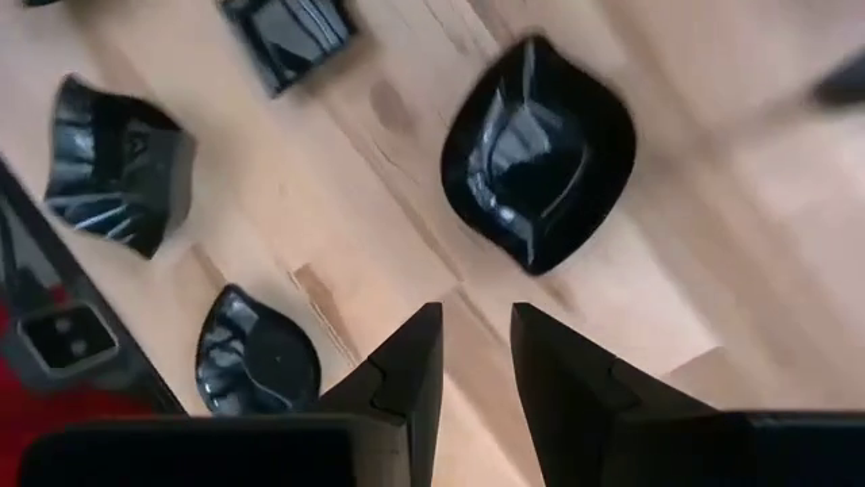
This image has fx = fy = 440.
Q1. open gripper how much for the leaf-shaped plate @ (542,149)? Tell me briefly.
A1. Around 0.086 meters, I'd say.

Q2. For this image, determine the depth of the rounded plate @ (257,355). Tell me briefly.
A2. The rounded plate @ (257,355) sits about 0.257 meters away.

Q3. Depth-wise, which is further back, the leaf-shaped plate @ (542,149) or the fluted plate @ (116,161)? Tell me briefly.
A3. The farther one is the fluted plate.

